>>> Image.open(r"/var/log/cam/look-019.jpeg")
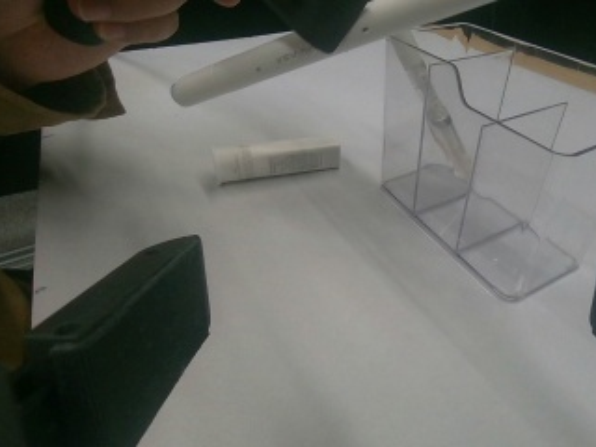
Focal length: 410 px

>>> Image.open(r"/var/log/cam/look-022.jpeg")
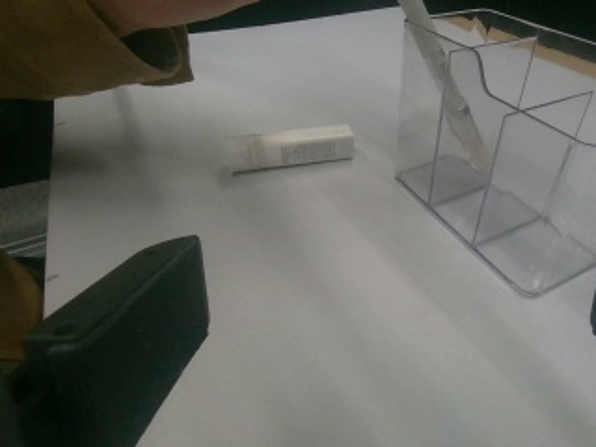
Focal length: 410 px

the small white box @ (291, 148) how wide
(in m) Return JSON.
{"answer_m": 0.023}

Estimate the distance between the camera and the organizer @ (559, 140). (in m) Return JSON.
{"answer_m": 0.153}

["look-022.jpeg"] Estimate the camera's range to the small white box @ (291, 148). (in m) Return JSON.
{"answer_m": 0.279}

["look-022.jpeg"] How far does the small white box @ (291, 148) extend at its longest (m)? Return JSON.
{"answer_m": 0.087}

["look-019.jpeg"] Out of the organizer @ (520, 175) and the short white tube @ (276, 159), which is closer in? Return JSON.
{"answer": "organizer"}

